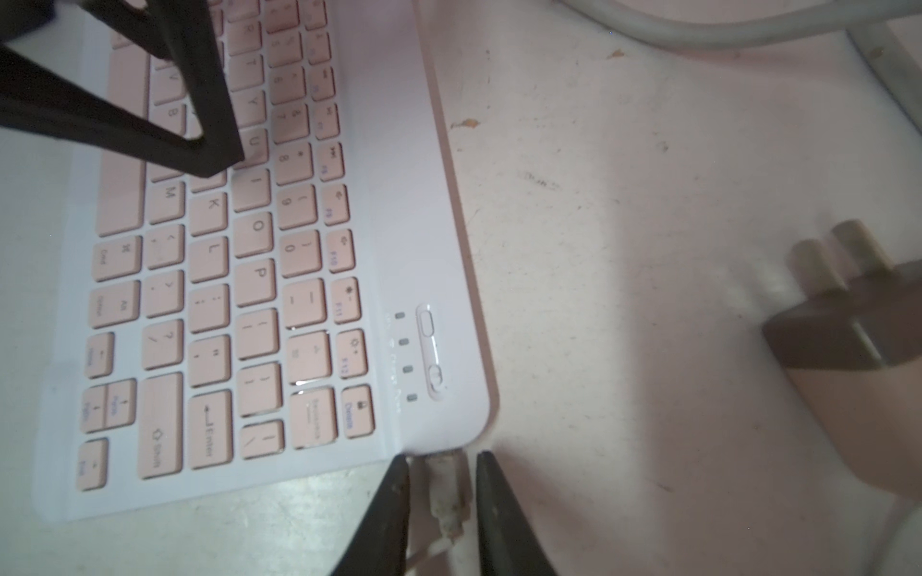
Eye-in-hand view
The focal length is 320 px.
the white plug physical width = 11 millimeters
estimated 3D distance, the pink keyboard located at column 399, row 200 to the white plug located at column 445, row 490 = 89 millimeters
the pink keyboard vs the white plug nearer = the white plug
